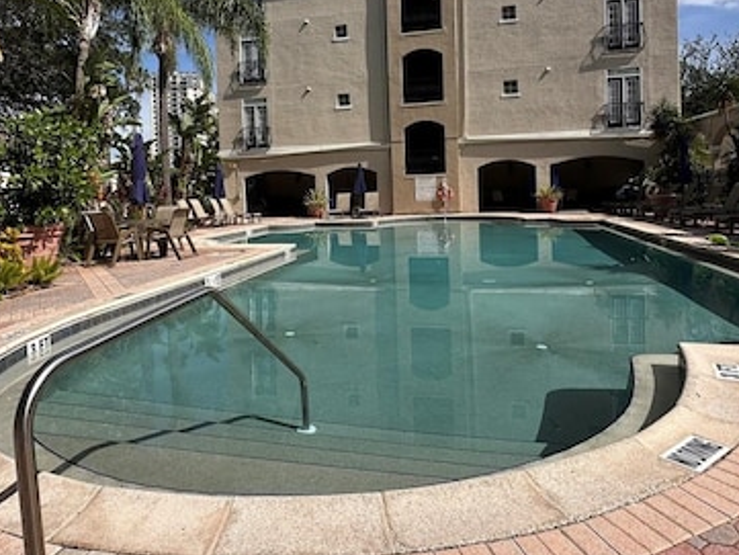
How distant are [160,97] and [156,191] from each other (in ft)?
9.50

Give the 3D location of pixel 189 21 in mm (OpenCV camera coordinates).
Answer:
(-4888, -6947, 14641)

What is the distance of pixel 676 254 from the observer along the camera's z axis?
11311mm

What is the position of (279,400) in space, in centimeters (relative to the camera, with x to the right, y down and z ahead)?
(-76, 98, 493)

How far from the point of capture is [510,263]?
1141 centimetres

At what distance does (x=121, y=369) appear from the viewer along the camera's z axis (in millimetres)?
5649

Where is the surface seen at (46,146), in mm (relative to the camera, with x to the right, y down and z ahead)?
(-5064, -2066, 8625)

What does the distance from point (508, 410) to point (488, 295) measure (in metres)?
4.06

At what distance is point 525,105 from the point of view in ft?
75.3

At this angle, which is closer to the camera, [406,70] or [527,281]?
[527,281]

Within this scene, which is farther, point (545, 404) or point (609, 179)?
point (609, 179)

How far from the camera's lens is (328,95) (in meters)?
24.5

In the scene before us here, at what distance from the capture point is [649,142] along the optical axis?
71.1ft

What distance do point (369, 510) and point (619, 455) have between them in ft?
4.17

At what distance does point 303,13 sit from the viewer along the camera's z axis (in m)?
24.0

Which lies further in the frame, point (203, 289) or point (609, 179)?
point (609, 179)

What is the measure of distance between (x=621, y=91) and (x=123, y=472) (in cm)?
2311

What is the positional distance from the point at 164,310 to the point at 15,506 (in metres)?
1.04

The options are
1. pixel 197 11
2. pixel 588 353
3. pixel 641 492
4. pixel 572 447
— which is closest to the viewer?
pixel 641 492

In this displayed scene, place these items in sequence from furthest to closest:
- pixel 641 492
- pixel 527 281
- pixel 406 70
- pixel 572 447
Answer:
pixel 406 70 > pixel 527 281 > pixel 572 447 > pixel 641 492

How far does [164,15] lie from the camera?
13272 millimetres

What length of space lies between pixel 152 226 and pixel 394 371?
6954mm

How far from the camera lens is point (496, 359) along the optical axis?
5840 mm
